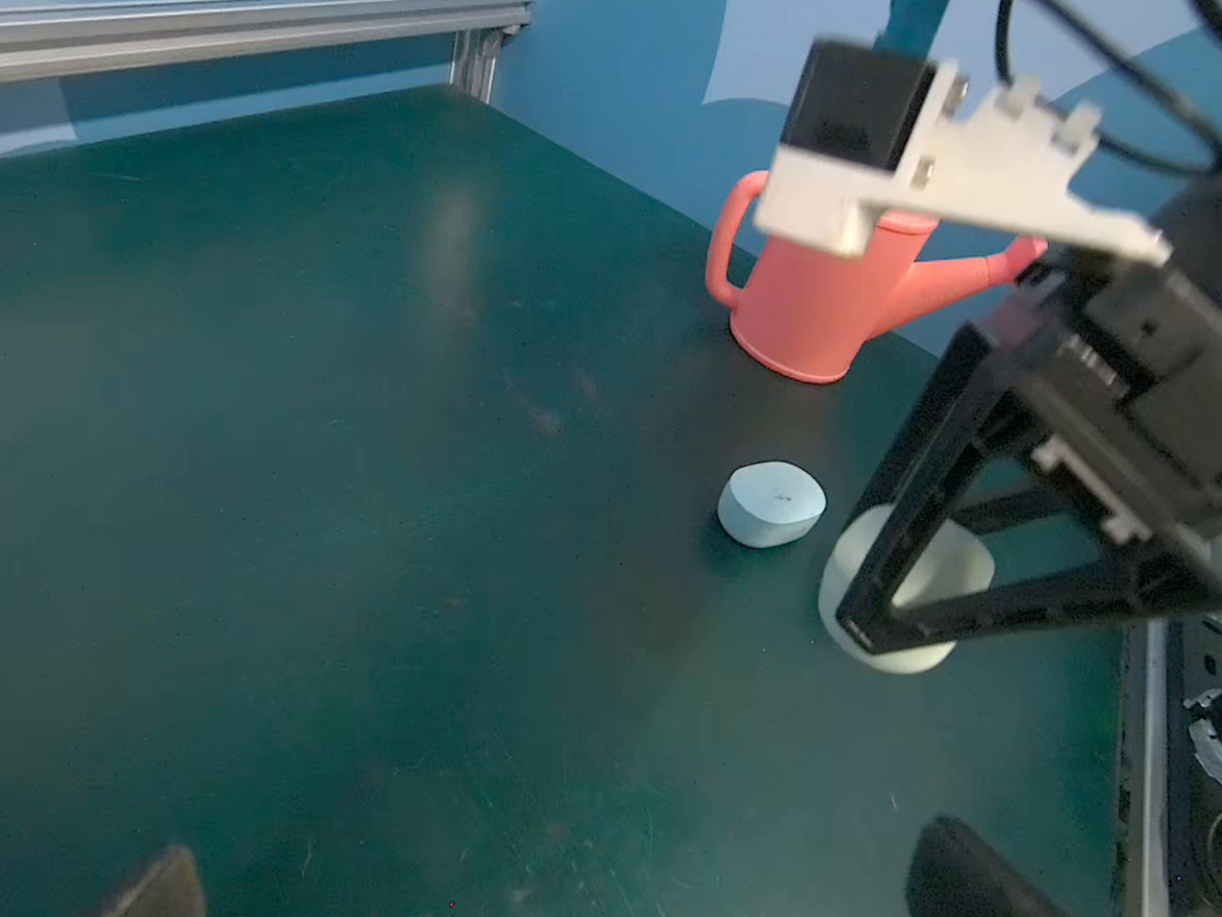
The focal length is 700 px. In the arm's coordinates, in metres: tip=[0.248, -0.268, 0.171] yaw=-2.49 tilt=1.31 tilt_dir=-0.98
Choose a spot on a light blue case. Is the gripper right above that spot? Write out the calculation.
Light blue case: pixel (770, 502)
Going straight down, the gripper lands: below the image
Gap right in the image ≈ 0.153 m
Gap up in the image ≈ 0.215 m
Image right, in the arm's axes = (cos(yaw), sin(yaw)) = (cos(-2.49), sin(-2.49)) = (-0.795, -0.606)
Image up, in the arm's axes = (-sin(yaw), cos(yaw)) = (0.606, -0.795)
Move = gap right × image right + gap up × image up = 0.153 × (-0.795, -0.606) + 0.215 × (0.606, -0.795) = (0.009, -0.264) m
Goal = tip + move = (0.248, -0.268) + (0.009, -0.264) = (0.257, -0.532) m
Length of the move = √(0.009² + (-0.264)²) = 0.264 m
Lined up (within 0.02 m)? 0.264 ≥ 0.02, so no
